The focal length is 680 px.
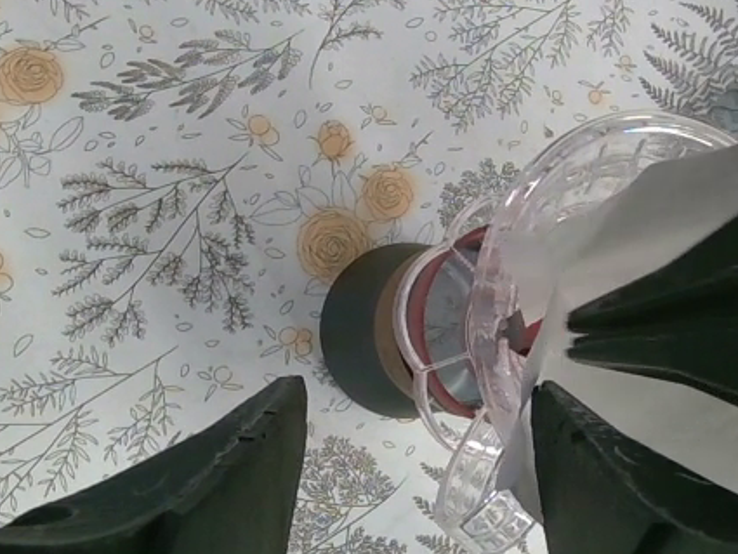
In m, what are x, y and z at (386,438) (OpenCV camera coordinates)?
(0.009, 0.084, 0.351)

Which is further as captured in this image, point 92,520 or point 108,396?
point 108,396

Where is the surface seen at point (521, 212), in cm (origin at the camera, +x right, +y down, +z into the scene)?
(3.5, -1.5, 15.5)

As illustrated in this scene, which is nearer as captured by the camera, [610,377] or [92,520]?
[92,520]

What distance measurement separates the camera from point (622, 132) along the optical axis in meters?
0.153

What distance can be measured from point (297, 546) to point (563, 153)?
0.843 feet

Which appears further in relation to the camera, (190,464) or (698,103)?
(698,103)

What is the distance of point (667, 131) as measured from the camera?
15.6 centimetres

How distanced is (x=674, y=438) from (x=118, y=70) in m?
0.295

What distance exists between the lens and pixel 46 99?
32.6 cm

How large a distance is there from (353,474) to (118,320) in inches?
5.38

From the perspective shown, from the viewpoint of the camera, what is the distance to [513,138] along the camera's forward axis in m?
0.386

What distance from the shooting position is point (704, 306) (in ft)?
0.421

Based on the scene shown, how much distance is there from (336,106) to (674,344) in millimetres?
261

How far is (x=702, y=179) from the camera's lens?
0.518ft

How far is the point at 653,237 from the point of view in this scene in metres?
0.171

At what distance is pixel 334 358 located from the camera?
0.338m
